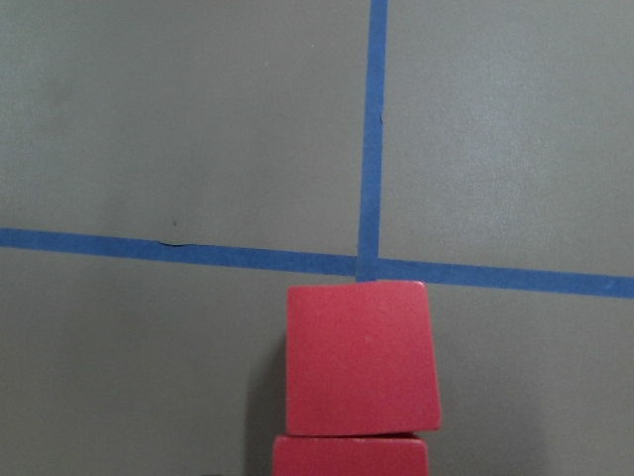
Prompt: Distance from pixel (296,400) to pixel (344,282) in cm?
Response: 7.4 cm

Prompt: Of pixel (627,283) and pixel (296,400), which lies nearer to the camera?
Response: Pixel (296,400)

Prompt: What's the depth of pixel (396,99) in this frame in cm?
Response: 24.8 cm

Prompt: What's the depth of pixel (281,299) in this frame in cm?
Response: 21.4 cm

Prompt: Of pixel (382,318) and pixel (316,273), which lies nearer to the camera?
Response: Pixel (382,318)

